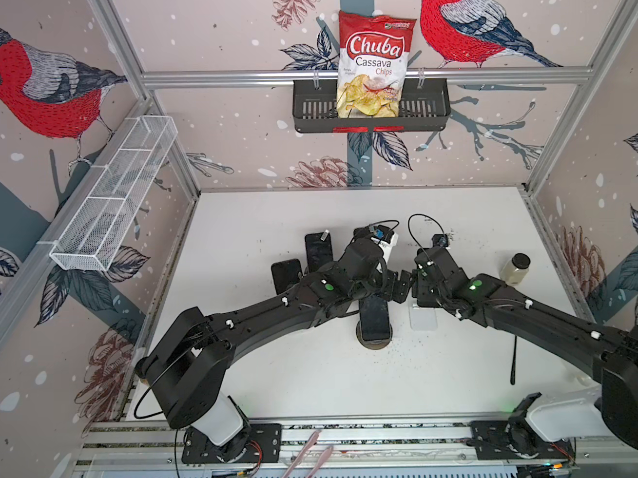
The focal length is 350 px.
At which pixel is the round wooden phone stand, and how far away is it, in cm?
(375, 345), 87.6 cm
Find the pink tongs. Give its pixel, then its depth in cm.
(308, 449), 74.2 cm
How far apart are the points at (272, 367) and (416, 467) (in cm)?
37.8
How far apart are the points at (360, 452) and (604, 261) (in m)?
0.777
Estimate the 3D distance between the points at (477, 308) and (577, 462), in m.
0.450
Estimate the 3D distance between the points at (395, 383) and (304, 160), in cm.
73.4
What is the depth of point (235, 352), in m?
0.459
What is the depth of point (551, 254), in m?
1.085
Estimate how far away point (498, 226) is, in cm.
113.3
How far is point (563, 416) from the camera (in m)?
0.562
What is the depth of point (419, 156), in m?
1.193
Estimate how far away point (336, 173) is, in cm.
123.6
